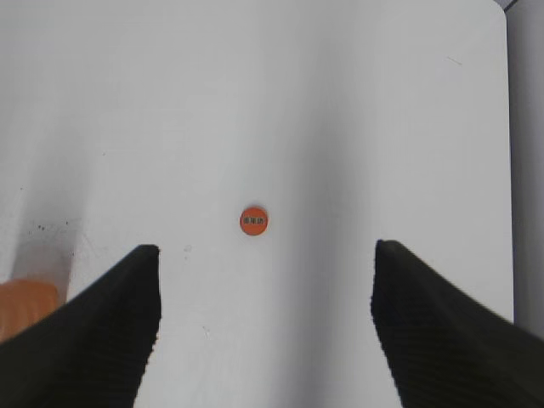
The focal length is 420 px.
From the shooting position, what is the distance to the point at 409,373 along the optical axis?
0.097 metres

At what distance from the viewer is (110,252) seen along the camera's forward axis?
427mm

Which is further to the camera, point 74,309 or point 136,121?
point 136,121

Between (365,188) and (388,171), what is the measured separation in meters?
0.032

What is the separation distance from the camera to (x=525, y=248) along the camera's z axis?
0.454 metres

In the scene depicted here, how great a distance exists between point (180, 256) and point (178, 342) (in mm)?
84

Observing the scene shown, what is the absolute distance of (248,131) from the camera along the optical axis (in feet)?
1.464

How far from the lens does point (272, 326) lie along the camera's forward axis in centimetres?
42.1

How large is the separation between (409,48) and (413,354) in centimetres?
43.0

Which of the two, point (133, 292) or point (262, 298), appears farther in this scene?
point (262, 298)

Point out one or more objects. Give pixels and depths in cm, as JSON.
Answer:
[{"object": "bottle", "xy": [26, 297], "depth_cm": 37.3}, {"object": "cap", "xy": [253, 222], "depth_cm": 43.3}]

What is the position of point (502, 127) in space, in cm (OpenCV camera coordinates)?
(24.7, -6.6, 45.4)

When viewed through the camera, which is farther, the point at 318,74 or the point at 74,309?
the point at 318,74

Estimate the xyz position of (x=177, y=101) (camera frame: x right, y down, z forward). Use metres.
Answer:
(-0.104, -0.093, 0.449)

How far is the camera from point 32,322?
14.52 inches

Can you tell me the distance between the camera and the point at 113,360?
8.6 centimetres

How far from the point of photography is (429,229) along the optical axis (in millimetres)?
438

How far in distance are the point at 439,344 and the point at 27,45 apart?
0.505 metres
